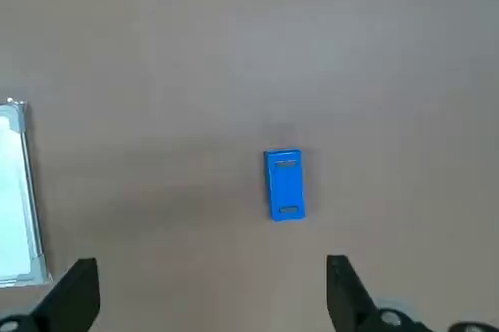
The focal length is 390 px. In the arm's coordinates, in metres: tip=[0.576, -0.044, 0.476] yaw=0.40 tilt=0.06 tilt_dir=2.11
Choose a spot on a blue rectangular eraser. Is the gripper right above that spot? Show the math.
Blue rectangular eraser: at (283, 163)
Where the gripper would land: (235, 139)
Gap right in the picture ≈ 0.074 m
Gap up in the picture ≈ -0.036 m
Picture right, in the arm's axes = (cos(yaw), sin(yaw)) = (cos(0.40), sin(0.40)) = (0.921, 0.389)
Picture up, in the arm's axes = (-sin(yaw), cos(yaw)) = (-0.389, 0.921)
Move = gap right × picture right + gap up × picture up = 0.074 × (0.921, 0.389) + (-0.036) × (-0.389, 0.921) = (0.082, -0.004) m
Target = tip + move = (0.576, -0.044) + (0.082, -0.004) = (0.658, -0.048) m
Length of the move = √(0.082² + (-0.004)²) = 0.082 m
Lined up (within 0.02 m)? 0.082 ≥ 0.02, so no
